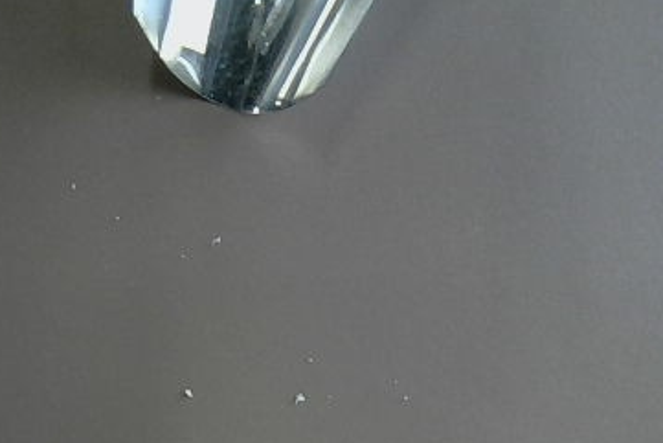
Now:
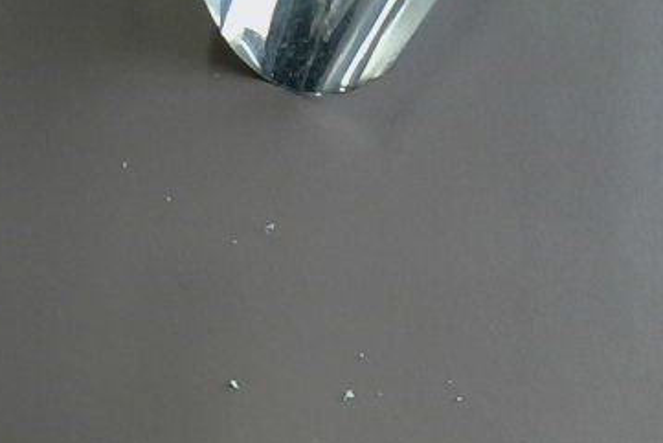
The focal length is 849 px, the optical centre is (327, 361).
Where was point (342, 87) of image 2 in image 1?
[279, 102]
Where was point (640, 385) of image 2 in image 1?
[577, 376]
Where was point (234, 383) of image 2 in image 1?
[188, 392]
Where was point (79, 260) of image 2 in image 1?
[33, 279]
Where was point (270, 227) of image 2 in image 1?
[216, 240]
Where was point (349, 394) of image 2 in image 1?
[300, 398]
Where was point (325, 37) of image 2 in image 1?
[263, 50]
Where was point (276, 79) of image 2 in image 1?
[216, 99]
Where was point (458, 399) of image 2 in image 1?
[404, 398]
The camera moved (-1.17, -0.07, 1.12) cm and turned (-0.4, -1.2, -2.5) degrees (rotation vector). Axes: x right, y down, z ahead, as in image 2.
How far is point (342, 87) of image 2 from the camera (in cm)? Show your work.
Match in image 1: (279, 102)
Lens distortion: small
Without the rotation = (279, 102) rotated by (0.4, 1.2, 2.5) degrees = (308, 94)
Disparity in x = 308 - 342 = -34 px
Pixels from centre = 308 - 327 = -19 px
Depth = (focal length · move right - pixels from centre · move ahead) / disparity = (849 · (-1.17) - (-19) · 1.12) / (-34) = (-993.33 - (-21.28)) / (-34) = -972.05 / (-34) = 28.6 cm
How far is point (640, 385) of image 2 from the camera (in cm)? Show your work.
Match in image 1: (577, 376)
Lens distortion: small
Without the rotation = (577, 376) rotated by (0.4, 1.2, 2.5) degrees = (596, 381)
Disparity in x = 596 - 640 = -44 px
Pixels from centre = 596 - 327 = 269 px
Depth = (focal length · move right - pixels from centre · move ahead) / disparity = (849 · (-1.17) - 269 · 1.12) / (-44) = (-993.33 - 301.28) / (-44) = -1294.61 / (-44) = 29.4 cm
